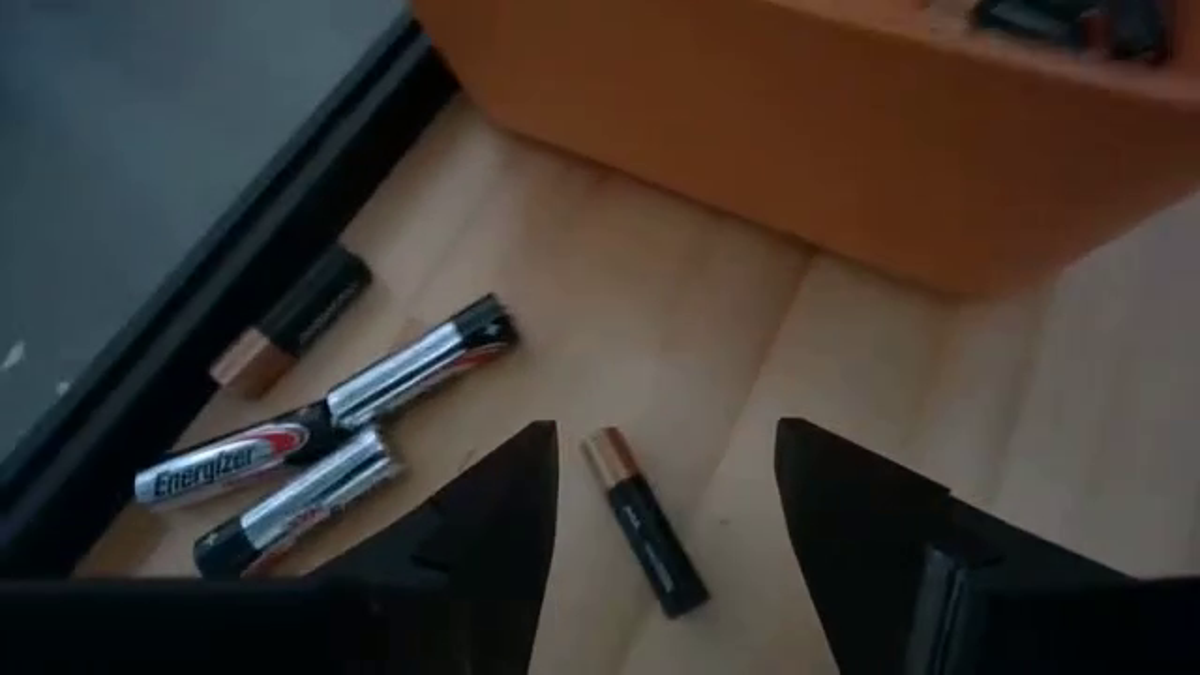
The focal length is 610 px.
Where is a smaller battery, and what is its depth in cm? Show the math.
Position in the image: (259, 533)
Edges: (281, 488), (308, 529)
Size in the image = √((308 − 281)² + (529 − 488)²) = 49 px
Actual size ≈ 1.1 cm
Depth = focal length × actual size / size in the image = 610 × 1.1 / 49 = 13.7 cm
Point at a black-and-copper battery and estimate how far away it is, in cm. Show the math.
Position in the image: (677, 584)
Edges: (598, 431), (690, 609)
Size in the image = √((690 − 598)² + (609 − 431)²) = 200 px
Actual size ≈ 4.4 cm
Depth = focal length × actual size / size in the image = 610 × 4.4 / 200 = 13.4 cm
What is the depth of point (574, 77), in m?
0.141
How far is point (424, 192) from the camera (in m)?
0.185
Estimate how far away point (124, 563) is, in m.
0.150
